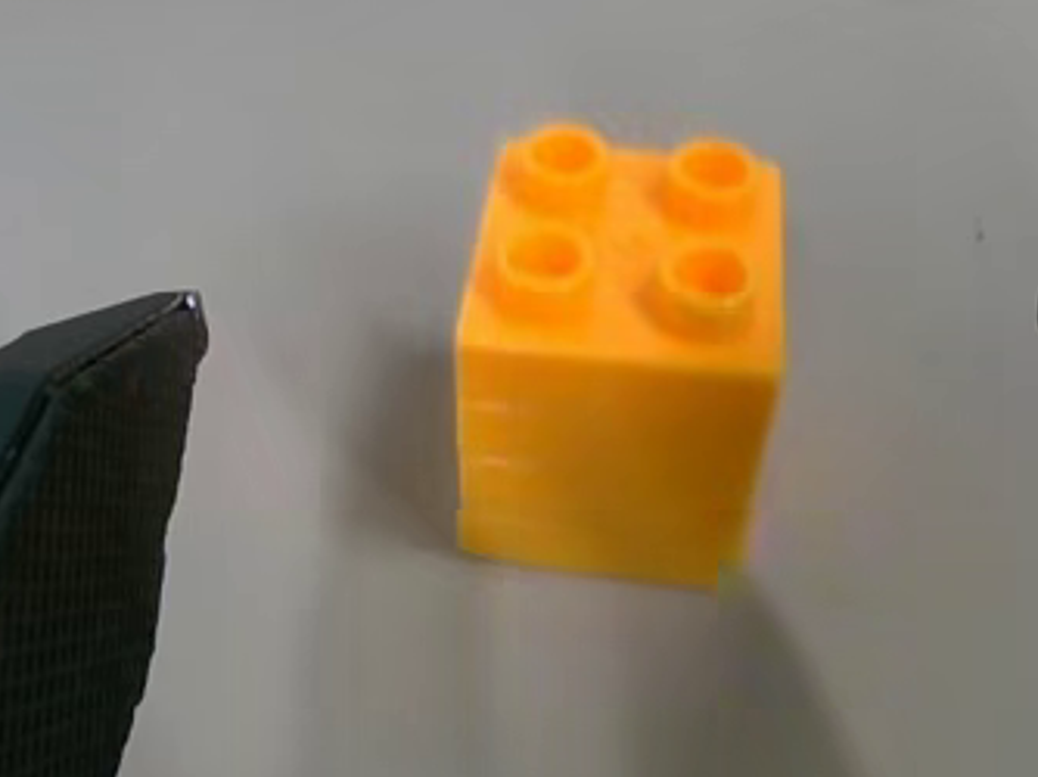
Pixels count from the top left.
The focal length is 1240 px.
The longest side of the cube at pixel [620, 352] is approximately 46 mm.
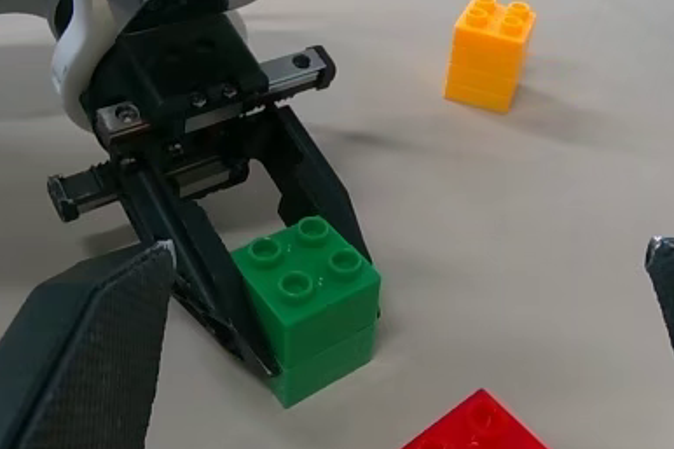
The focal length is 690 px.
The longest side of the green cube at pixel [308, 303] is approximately 46 mm.
